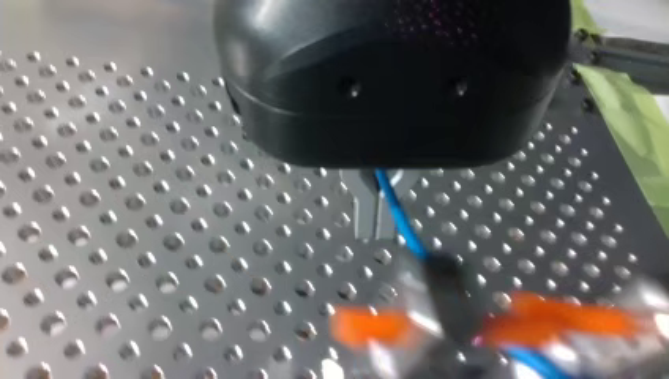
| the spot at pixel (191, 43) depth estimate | 301 millimetres. |
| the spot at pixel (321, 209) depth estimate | 250 millimetres. |
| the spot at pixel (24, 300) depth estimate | 193 millimetres. |
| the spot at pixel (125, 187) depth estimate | 233 millimetres. |
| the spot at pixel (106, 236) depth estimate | 216 millimetres. |
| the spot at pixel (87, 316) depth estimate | 195 millimetres. |
